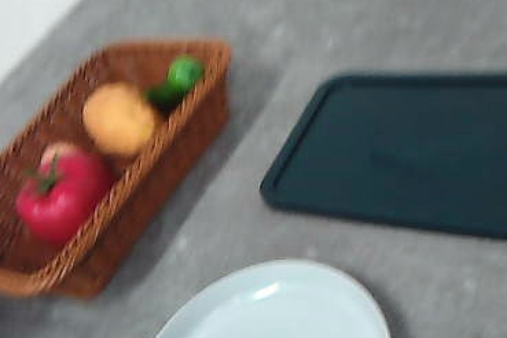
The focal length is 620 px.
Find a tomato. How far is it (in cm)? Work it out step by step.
Location: (57, 199)
Edge pixels: (36, 235), (87, 154)
Apparent size = sqrt((87 - 36)^2 + (235 - 154)^2) = 96 px
Actual size ≈ 7.9 cm
Depth = focal length * actual size / apparent size = 620 * 7.9 / 96 = 51.0 cm
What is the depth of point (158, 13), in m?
0.822
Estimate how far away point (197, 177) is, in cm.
57.0
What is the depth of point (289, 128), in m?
0.568
